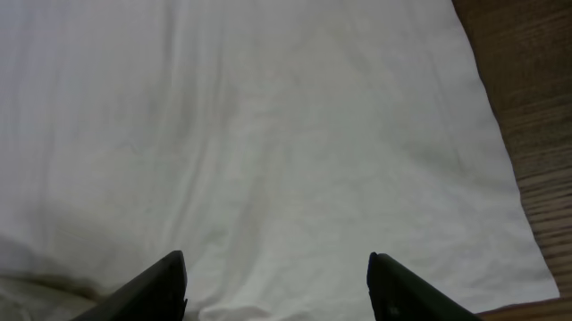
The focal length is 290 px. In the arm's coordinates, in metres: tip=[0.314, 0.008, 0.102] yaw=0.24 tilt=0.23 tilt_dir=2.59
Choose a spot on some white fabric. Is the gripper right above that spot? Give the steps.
White fabric: at (261, 134)
Where the gripper would land: (310, 167)
Error right in the image ≈ -0.035 m
Error up in the image ≈ 0.023 m
Image right, in the arm's axes = (cos(yaw), sin(yaw)) = (cos(0.24), sin(0.24)) = (0.971, 0.238)
Image up, in the arm's axes = (-sin(yaw), cos(yaw)) = (-0.238, 0.971)
Move = error right · image right + error up · image up = -0.035 · (0.971, 0.238) + 0.023 · (-0.238, 0.971) = (-0.039, 0.014) m
New position = tip + move = (0.314, 0.008) + (-0.039, 0.014) = (0.275, 0.022) m
Length of the move = √((-0.039)² + 0.014²) = 0.041 m
Lined up (within 0.02 m)? 0.041 ≥ 0.02, so no
